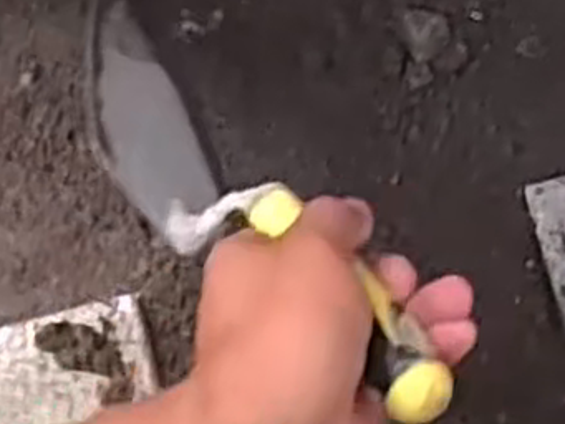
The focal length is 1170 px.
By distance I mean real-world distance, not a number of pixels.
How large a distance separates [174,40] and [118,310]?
155 millimetres

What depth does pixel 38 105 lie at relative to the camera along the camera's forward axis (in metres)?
0.67

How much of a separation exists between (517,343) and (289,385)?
25.9 cm

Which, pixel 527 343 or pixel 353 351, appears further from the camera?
pixel 527 343

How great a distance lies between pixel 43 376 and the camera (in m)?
0.62

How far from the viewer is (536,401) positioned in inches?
24.37

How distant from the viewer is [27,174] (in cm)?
66.1

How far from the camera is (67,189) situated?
661mm

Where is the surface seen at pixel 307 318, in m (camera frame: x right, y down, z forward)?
(0.009, 0.037, 0.409)

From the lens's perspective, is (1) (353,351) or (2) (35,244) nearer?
(1) (353,351)

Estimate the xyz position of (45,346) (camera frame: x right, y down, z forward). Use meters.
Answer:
(-0.126, 0.072, 0.622)

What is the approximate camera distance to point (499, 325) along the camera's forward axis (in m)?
0.63

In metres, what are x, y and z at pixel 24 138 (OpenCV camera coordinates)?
(-0.148, -0.042, 0.668)

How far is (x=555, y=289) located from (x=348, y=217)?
19.2 centimetres

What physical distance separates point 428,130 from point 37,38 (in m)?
0.23

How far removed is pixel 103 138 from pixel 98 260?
0.15 m

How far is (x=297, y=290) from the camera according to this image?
0.41 m

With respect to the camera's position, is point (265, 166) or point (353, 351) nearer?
point (353, 351)

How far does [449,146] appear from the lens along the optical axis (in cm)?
63.7

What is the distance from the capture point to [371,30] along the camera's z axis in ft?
2.11

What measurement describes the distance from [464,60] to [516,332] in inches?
5.84
